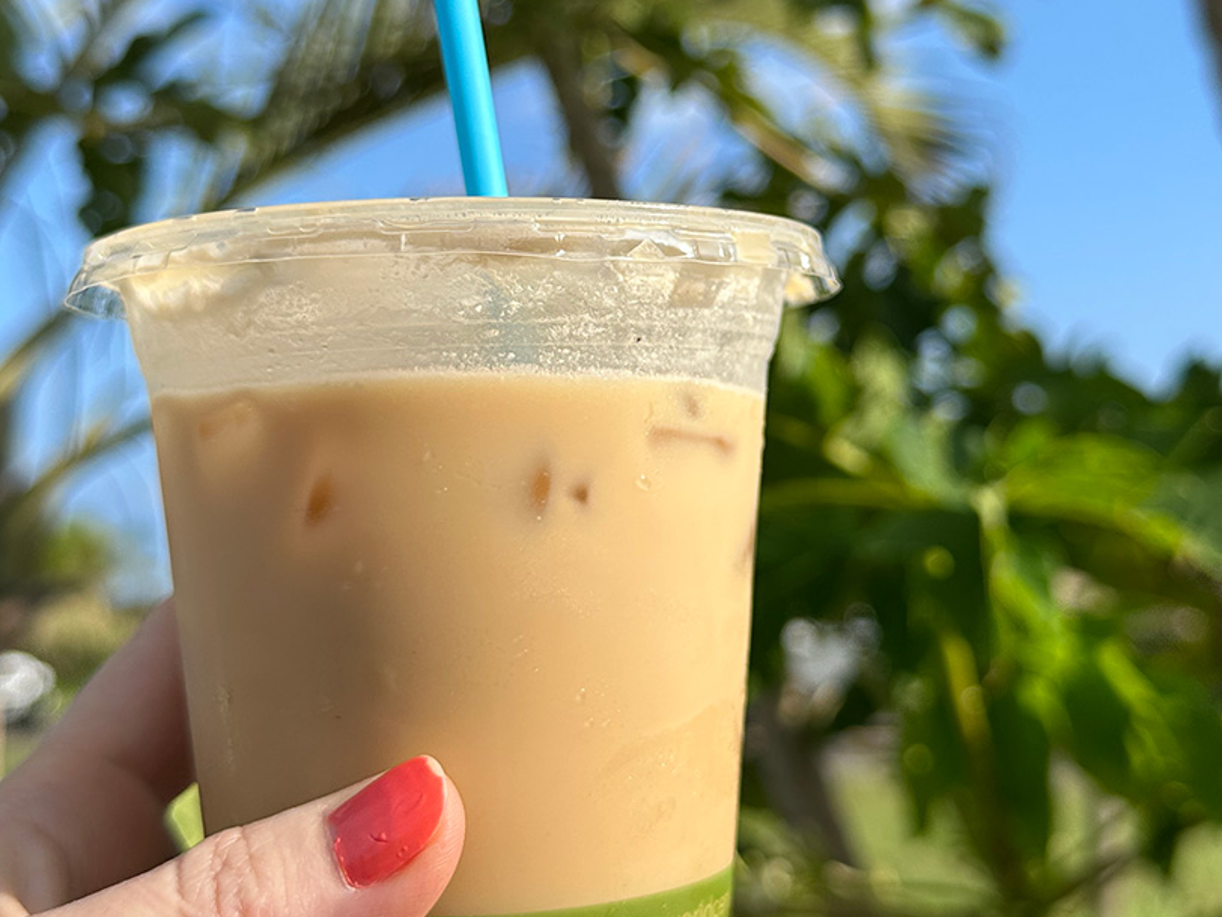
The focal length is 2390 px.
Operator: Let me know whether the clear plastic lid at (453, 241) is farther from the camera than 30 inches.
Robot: no
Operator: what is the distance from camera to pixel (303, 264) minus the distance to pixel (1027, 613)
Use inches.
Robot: approximately -4.9 inches
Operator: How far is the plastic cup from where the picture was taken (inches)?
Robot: approximately 12.1 inches
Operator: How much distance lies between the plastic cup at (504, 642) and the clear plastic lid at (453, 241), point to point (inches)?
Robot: approximately 2.0 inches
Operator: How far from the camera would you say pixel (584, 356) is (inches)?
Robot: approximately 12.2 inches
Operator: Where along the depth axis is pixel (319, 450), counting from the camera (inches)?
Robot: approximately 12.1 inches
